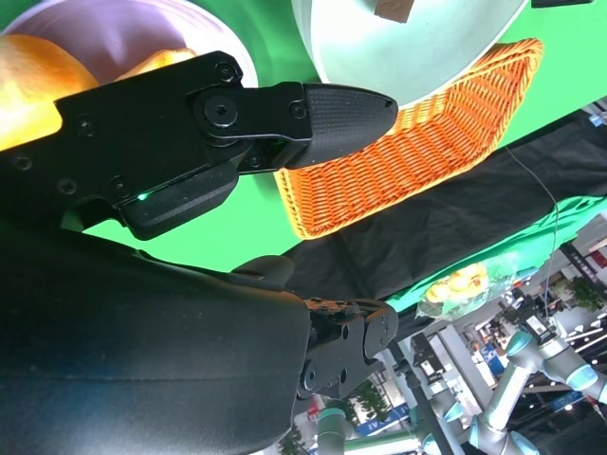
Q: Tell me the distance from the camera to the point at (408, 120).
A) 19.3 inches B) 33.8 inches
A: A
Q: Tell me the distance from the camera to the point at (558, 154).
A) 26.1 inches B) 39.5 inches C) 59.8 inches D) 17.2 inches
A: B
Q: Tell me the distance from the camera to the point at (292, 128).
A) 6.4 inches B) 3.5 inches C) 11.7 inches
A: B
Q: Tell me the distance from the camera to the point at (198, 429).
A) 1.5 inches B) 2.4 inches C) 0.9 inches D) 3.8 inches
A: B
